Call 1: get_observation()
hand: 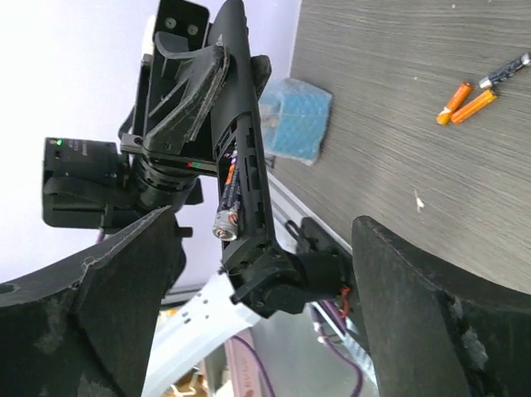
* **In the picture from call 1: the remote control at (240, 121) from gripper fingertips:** 2 inches
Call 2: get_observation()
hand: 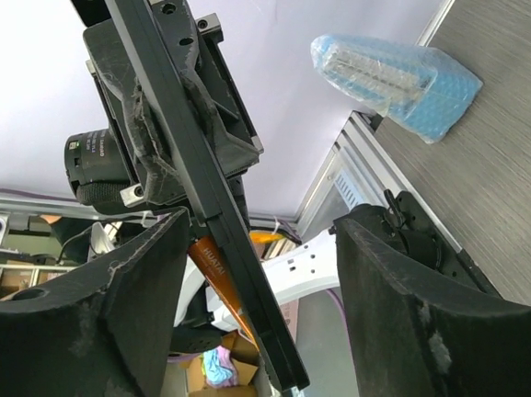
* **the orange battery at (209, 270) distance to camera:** 5 inches
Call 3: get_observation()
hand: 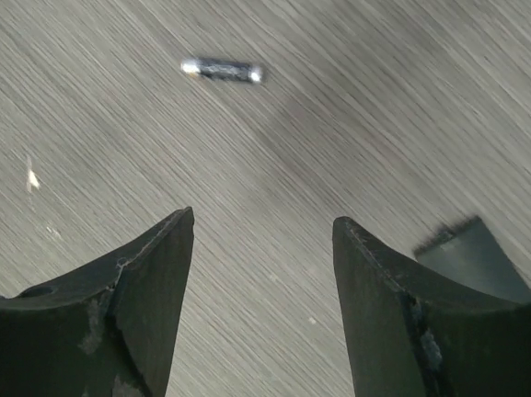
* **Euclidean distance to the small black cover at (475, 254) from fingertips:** 5 inches
